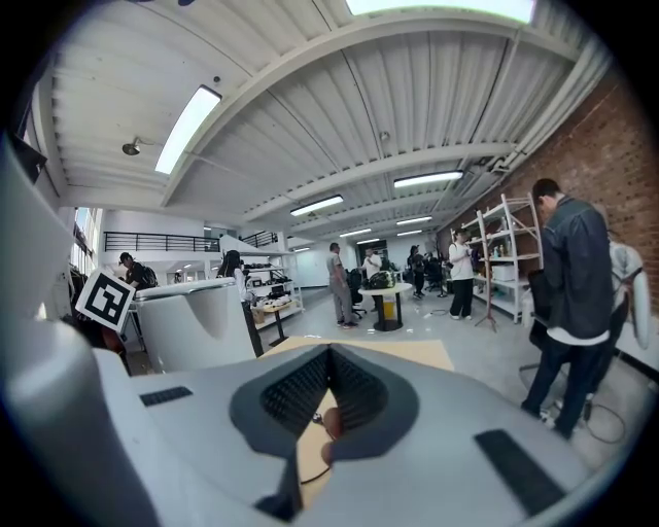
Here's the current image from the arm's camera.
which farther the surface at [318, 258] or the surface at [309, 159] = The surface at [318, 258].
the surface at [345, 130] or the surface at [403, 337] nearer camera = The surface at [345, 130].
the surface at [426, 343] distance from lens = 2.4 ft.
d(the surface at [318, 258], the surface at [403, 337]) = 12.9 ft.
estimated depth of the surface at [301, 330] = 10.0 ft.
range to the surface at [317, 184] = 8.7 ft.
